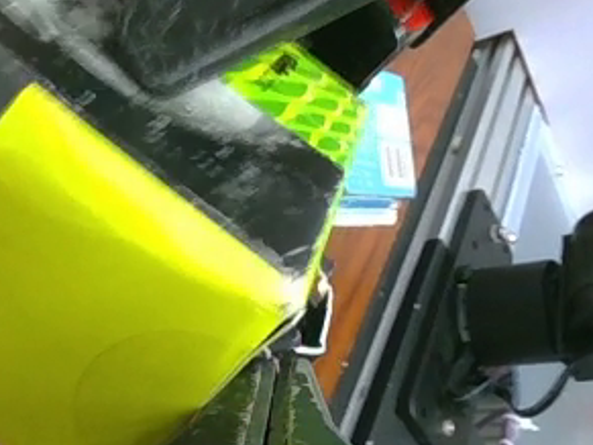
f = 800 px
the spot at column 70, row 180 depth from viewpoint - 10 cm
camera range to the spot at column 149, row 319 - 11 cm
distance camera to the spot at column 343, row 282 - 41 cm
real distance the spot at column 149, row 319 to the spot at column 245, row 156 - 3 cm
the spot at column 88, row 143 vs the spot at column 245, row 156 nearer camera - The spot at column 88, row 143
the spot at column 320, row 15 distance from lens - 13 cm
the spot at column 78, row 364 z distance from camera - 11 cm
